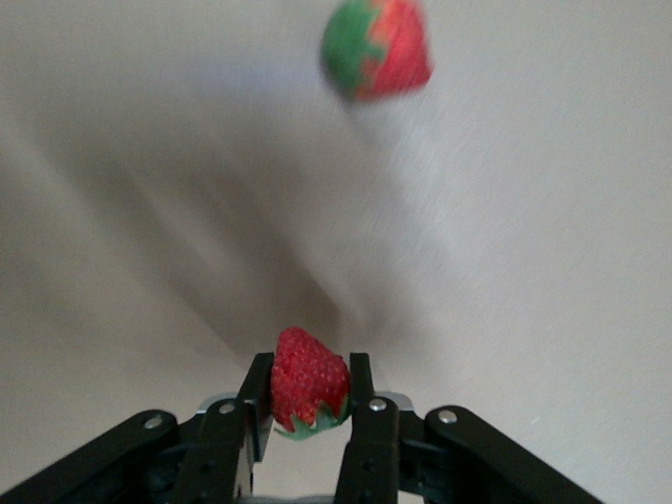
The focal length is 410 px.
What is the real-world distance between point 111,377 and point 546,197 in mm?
179

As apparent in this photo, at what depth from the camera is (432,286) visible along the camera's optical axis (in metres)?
0.155

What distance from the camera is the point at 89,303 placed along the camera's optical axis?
15.0 centimetres

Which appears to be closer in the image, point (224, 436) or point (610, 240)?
point (224, 436)

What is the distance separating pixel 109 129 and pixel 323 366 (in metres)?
0.108

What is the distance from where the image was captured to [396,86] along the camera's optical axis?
5.04 inches

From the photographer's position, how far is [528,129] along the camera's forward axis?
0.144m

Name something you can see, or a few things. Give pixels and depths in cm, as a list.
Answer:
- strawberry (309,382): 12.2 cm

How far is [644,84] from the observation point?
14.1 centimetres

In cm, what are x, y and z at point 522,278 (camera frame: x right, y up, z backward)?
(7.1, -1.0, -15.6)

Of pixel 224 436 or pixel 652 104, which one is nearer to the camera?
pixel 224 436

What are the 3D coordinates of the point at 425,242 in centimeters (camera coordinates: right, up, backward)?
(3.2, 0.4, -15.1)

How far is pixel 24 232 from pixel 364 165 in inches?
4.87

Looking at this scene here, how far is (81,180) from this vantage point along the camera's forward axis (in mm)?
141

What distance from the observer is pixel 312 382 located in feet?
0.399

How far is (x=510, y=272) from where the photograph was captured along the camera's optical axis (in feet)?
0.511

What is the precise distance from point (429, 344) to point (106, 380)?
0.127m

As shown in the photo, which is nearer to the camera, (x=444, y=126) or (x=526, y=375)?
(x=444, y=126)
